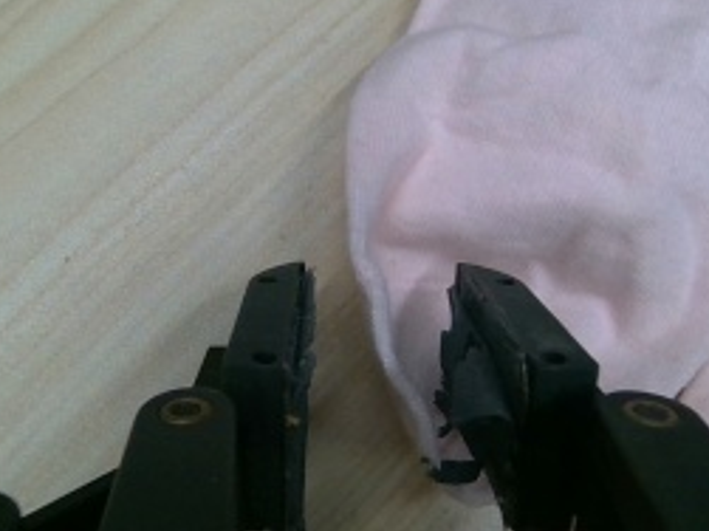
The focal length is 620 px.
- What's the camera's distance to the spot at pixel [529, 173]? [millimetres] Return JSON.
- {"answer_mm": 94}
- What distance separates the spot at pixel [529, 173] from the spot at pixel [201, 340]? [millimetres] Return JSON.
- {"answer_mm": 63}
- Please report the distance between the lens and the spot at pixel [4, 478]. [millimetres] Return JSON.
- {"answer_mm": 101}
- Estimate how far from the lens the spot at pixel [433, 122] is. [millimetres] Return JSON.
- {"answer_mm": 97}
